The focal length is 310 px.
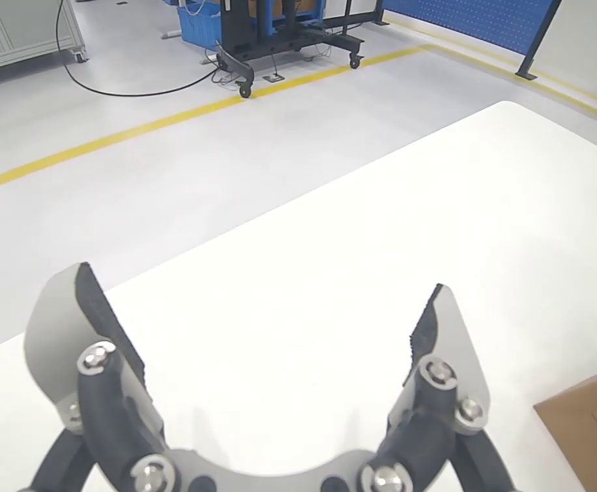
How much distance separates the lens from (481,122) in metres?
0.620

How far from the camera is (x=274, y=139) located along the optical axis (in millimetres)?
1680

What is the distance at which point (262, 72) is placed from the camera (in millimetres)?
2296

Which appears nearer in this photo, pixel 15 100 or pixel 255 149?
pixel 255 149

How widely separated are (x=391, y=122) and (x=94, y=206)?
163.4 cm

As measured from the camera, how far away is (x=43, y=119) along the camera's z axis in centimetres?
167.1

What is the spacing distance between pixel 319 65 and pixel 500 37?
5.055ft

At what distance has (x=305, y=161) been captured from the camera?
156.3 cm

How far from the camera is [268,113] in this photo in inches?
73.63

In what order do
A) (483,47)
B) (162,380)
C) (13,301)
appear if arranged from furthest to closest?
1. (483,47)
2. (13,301)
3. (162,380)

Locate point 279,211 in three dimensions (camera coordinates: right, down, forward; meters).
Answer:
(-0.024, -0.043, 0.397)

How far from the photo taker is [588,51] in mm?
2281

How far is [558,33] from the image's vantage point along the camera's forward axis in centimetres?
237.8

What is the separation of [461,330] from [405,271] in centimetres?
26.4

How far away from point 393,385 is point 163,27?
3.739 m

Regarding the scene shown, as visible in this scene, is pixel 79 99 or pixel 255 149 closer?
pixel 255 149

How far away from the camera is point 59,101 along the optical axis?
183.7 centimetres

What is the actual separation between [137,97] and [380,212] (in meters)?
2.061

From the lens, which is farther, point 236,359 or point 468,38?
point 468,38

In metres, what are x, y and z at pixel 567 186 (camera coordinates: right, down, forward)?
(0.426, -0.095, 0.512)

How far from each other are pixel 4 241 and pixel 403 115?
211.8cm

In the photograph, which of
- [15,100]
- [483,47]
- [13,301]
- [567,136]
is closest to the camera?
[567,136]

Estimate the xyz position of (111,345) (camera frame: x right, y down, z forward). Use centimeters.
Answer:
(-5.1, 2.7, 7.9)
